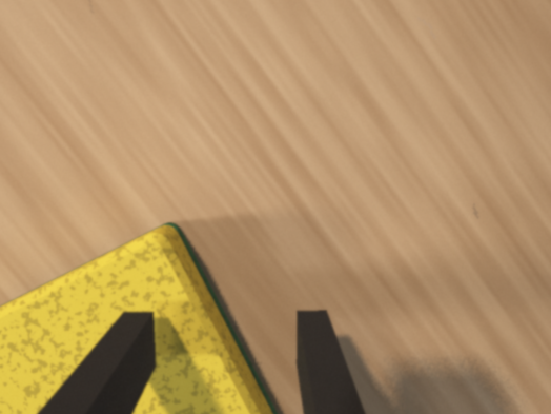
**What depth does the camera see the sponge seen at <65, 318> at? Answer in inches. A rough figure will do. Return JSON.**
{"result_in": 5}

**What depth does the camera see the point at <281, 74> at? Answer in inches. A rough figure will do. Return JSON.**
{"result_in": 6}

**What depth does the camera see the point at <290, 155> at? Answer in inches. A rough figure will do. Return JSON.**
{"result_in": 6}

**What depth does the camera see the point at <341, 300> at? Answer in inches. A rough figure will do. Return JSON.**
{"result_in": 6}

